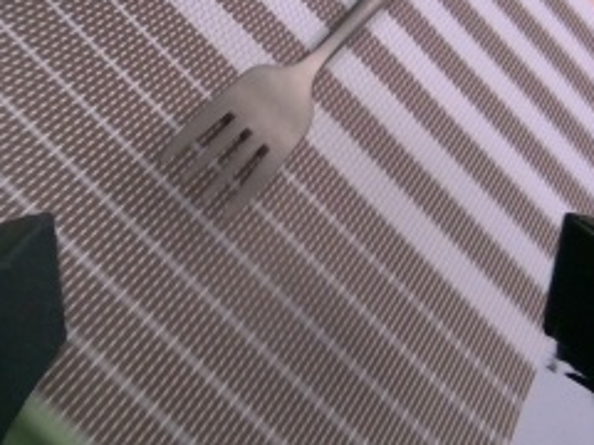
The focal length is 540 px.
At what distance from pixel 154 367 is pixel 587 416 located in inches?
5.00

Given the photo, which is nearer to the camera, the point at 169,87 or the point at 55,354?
the point at 55,354

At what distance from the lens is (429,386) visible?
0.462ft

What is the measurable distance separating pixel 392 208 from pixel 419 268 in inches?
0.69

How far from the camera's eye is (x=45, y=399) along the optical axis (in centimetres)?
10.0

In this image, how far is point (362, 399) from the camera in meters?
0.131

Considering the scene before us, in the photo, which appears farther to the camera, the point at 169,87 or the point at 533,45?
the point at 533,45

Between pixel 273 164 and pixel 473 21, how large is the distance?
100mm

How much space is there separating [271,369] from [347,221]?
0.043 meters

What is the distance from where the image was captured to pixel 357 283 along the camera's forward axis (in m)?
0.139

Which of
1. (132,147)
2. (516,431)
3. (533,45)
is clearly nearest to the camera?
(132,147)

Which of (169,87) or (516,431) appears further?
(516,431)

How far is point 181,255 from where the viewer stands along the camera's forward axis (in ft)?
0.392

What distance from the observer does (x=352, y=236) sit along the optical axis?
142 millimetres

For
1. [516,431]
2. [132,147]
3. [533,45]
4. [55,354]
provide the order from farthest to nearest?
[533,45] → [516,431] → [132,147] → [55,354]

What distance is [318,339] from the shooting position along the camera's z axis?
0.130 m

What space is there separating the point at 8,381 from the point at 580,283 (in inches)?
3.46

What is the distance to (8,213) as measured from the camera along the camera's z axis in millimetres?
105

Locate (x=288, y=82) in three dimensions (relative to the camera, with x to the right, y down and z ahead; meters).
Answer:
(-0.002, -0.037, 0.141)

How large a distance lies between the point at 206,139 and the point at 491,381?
0.326 ft

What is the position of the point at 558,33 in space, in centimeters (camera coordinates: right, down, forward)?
(9.7, -7.1, 20.7)

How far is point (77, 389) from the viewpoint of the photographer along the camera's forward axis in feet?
0.340

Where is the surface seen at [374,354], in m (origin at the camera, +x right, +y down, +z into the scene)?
(0.019, 0.033, 0.136)
